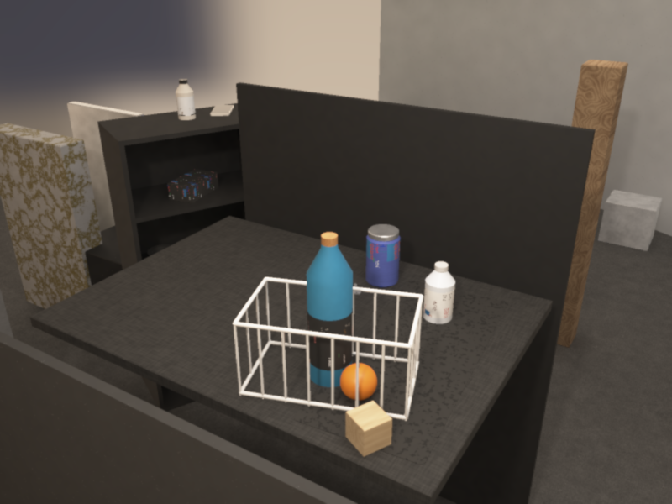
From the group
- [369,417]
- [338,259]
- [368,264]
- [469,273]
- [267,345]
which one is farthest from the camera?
[469,273]

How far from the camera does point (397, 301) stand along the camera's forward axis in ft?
4.184

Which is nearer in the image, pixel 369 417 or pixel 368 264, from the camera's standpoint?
pixel 369 417

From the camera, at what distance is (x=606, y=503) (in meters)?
2.128

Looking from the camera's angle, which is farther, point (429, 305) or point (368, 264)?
point (368, 264)

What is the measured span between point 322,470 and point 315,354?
1.172 m

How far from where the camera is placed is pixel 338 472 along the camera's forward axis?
2.256m

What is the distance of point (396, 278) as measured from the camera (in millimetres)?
1633

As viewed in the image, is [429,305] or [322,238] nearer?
[322,238]

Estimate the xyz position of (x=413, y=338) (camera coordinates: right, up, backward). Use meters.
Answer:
(0.137, -0.152, -1.126)

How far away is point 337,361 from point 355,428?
17.5 centimetres

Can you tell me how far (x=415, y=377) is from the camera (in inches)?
50.38

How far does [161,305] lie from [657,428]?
1.969 metres

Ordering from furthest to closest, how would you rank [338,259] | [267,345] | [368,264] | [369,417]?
1. [368,264]
2. [267,345]
3. [338,259]
4. [369,417]

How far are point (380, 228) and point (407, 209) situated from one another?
0.217m

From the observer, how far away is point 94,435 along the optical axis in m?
1.059

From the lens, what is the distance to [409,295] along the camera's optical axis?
1.262m

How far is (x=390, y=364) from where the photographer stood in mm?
1331

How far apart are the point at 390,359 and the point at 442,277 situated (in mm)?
230

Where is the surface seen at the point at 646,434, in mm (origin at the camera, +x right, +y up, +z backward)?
(1181, -695, -2424)

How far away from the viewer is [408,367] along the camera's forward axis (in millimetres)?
1123

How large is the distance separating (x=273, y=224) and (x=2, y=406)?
3.445 feet

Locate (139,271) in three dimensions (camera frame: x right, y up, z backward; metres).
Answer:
(-0.529, -0.053, -1.711)
